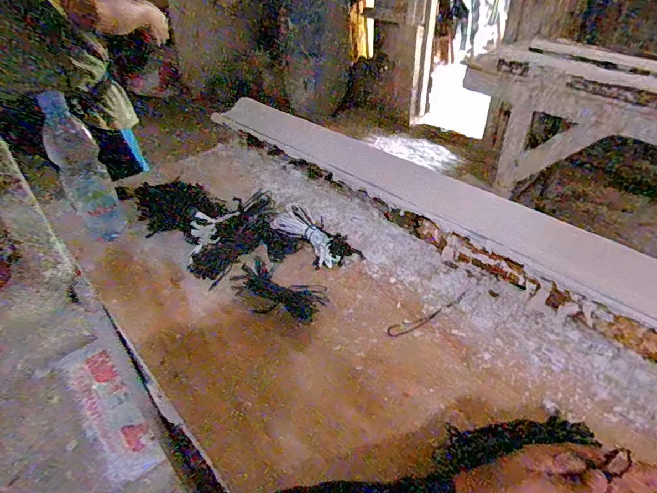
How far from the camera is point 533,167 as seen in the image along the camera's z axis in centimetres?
141.1

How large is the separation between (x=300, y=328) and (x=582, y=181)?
124.7 centimetres

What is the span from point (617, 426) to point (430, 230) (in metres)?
0.338

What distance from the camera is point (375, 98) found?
2754 mm

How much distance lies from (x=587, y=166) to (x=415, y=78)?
1.517 metres

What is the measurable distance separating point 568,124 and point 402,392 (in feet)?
3.876

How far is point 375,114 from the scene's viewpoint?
2773 millimetres

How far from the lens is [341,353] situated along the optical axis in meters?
0.516

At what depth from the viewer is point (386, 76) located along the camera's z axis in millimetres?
2711

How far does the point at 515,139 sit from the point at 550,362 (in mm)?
1108

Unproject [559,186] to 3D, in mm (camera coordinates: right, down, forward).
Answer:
(792, -205, 1408)

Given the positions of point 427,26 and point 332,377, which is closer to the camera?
point 332,377

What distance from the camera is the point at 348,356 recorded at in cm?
51.4

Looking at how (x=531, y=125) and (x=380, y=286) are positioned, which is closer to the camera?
(x=380, y=286)

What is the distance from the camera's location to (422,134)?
267.5 centimetres

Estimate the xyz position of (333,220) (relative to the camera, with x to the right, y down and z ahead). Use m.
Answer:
(0.008, -0.046, 0.719)

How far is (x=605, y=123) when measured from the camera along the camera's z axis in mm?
1219

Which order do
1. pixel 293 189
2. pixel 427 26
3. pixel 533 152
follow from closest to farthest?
pixel 293 189
pixel 533 152
pixel 427 26

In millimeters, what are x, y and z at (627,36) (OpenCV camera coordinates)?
(1288, -904, 1773)

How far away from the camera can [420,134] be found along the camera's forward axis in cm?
268.3

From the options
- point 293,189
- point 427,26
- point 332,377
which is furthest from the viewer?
point 427,26

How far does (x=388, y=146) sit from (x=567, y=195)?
1.329 metres

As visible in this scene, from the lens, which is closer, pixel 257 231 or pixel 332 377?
pixel 332 377
